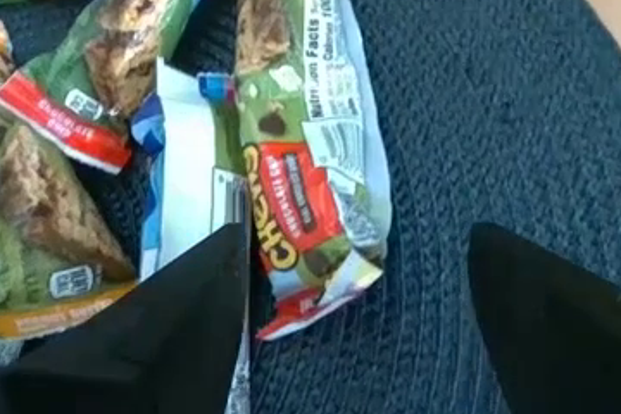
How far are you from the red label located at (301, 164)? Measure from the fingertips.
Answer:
3.5 centimeters
